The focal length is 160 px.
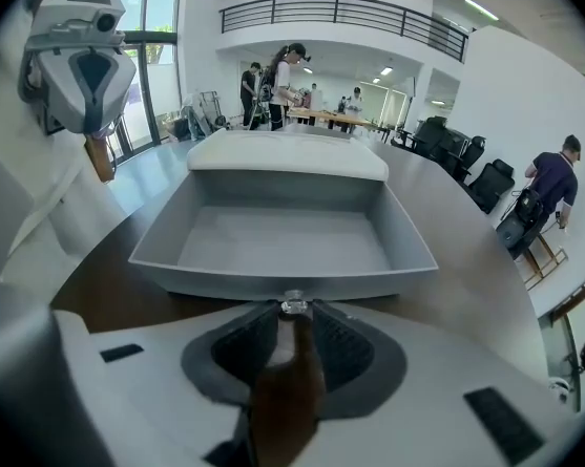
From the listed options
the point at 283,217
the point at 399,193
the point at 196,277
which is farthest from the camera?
the point at 399,193

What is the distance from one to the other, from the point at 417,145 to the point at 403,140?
0.263 metres

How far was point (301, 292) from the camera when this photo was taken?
0.123 metres

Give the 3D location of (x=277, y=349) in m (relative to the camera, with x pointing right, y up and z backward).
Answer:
(-0.012, -0.095, -0.113)

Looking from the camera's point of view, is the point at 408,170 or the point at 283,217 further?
the point at 408,170

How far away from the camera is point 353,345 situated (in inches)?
2.54

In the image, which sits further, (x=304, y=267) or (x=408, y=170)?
(x=408, y=170)

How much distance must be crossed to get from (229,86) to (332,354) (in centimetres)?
534.4

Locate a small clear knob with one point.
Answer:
(293, 301)

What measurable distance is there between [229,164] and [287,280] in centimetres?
13.9

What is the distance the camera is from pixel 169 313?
118 mm

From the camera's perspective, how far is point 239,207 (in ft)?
0.680

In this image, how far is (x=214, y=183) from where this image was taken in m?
0.181

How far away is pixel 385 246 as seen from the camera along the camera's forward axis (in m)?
0.173

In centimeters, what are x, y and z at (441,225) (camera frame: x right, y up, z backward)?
(29.2, 1.3, -24.0)

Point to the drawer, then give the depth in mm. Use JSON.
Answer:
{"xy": [274, 275], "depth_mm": 113}

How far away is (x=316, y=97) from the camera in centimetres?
149.3

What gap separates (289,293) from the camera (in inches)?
4.83

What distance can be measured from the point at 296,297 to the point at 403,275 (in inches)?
3.70
